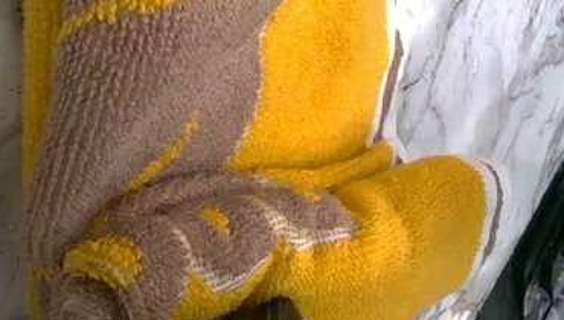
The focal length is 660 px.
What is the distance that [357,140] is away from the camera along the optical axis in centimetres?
17.5

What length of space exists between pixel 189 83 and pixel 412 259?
73 mm

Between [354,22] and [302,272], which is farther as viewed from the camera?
[354,22]

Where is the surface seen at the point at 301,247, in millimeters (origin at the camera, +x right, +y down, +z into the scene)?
(4, 18, 136)

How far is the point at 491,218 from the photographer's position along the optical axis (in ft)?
0.599

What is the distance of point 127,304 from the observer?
0.109 m

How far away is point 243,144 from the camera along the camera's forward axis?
143 millimetres

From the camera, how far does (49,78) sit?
11.0 centimetres

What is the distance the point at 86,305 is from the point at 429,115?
18.0 centimetres

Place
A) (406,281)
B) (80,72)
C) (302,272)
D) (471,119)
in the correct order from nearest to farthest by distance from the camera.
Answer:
(80,72)
(302,272)
(406,281)
(471,119)

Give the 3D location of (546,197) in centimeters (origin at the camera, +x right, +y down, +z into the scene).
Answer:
(18.4, 2.6, 46.0)

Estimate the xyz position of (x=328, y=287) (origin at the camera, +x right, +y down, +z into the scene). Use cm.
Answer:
(1.0, 2.8, 14.3)

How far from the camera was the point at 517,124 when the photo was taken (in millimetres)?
360

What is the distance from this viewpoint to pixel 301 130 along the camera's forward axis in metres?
0.156

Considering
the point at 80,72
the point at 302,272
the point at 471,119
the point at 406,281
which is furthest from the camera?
the point at 471,119

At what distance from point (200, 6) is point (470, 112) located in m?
0.213

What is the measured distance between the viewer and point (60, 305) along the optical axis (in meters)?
0.111

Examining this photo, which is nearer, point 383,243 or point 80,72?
point 80,72

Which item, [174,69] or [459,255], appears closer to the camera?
[174,69]

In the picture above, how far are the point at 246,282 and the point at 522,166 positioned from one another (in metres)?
0.301

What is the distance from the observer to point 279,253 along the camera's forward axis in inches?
5.20

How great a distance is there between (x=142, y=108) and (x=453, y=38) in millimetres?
181

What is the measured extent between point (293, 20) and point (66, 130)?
0.193 ft
